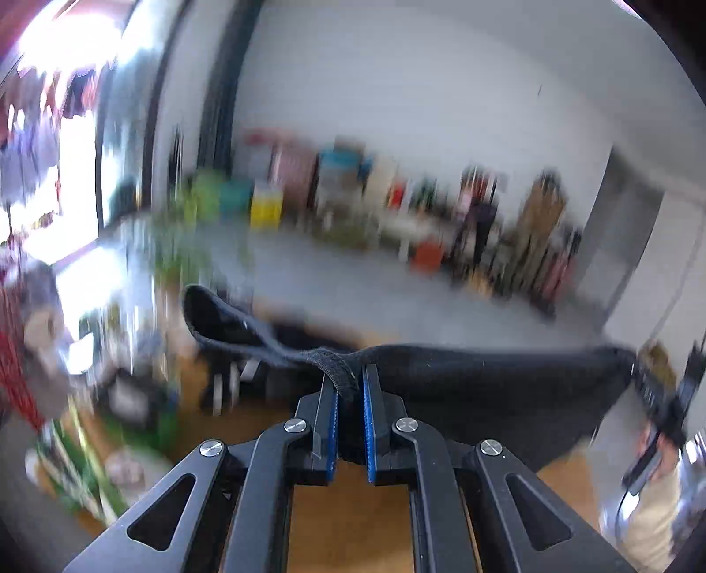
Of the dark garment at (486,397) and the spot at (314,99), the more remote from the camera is the spot at (314,99).
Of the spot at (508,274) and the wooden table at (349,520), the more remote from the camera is the spot at (508,274).
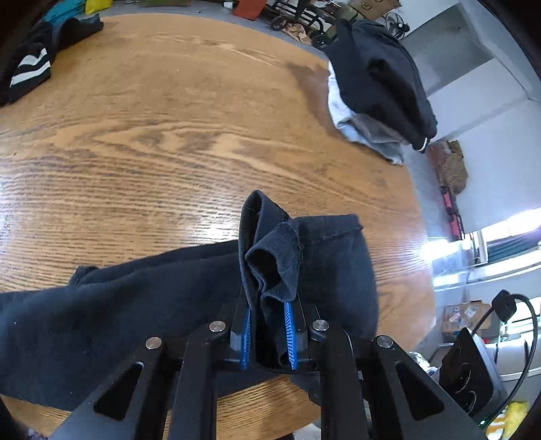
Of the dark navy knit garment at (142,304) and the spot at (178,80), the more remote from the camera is the spot at (178,80).
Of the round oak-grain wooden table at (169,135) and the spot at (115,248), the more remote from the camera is the round oak-grain wooden table at (169,135).
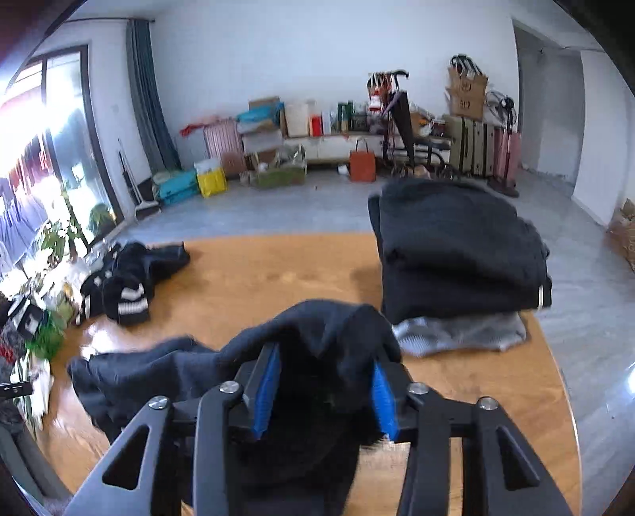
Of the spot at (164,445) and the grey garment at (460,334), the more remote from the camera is the grey garment at (460,334).
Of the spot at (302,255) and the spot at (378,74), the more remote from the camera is the spot at (378,74).
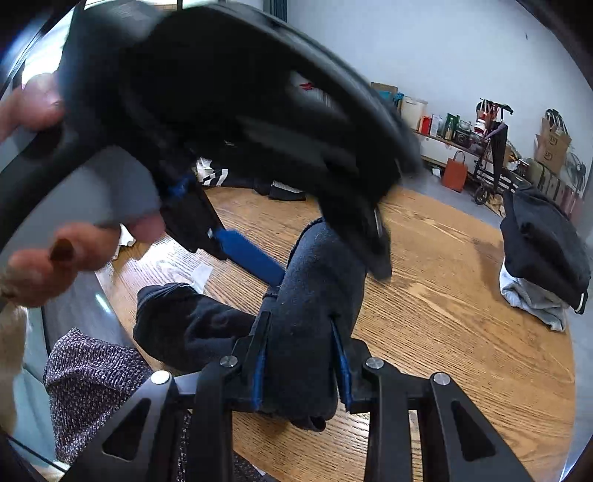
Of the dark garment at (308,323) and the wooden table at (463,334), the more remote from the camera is the wooden table.
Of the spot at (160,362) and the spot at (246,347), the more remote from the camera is the spot at (160,362).
